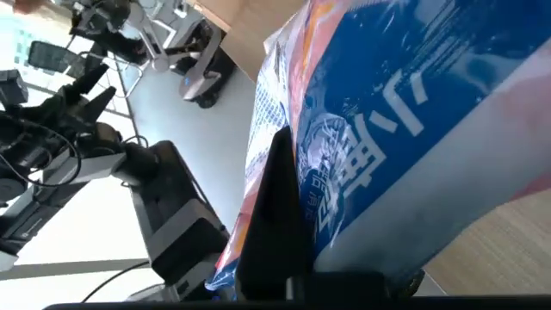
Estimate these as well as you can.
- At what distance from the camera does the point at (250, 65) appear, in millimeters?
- I'd estimate 750 millimeters.
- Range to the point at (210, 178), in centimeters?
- Somewhere near 206 centimeters.
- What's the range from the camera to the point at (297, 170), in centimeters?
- Roughly 8 centimeters from the viewpoint.
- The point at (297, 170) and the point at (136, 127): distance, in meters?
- Close to 3.45 meters.
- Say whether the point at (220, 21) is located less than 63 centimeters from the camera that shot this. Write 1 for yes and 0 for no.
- 0
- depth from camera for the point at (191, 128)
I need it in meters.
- The depth is 2.40 meters.
